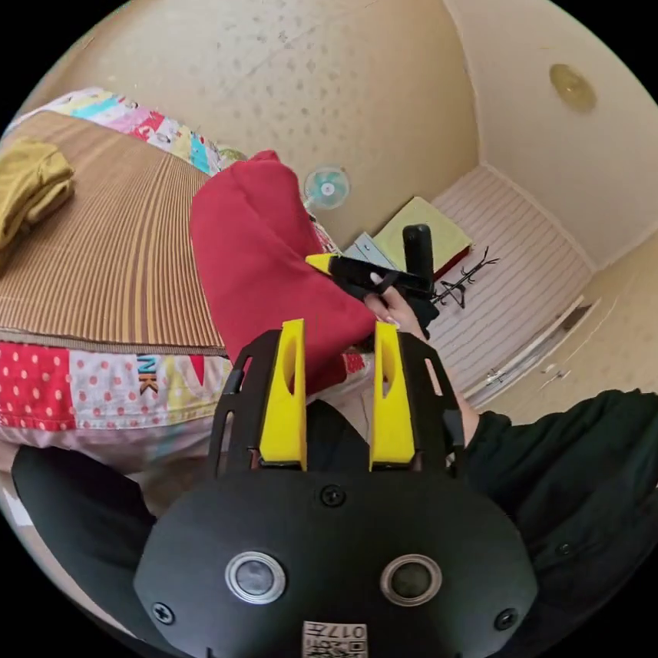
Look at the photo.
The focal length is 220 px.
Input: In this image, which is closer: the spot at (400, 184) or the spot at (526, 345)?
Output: the spot at (526, 345)
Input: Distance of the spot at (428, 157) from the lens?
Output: approx. 7.3 ft
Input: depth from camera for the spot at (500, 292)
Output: approx. 7.5 ft
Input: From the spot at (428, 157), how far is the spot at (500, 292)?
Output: approx. 6.8 ft
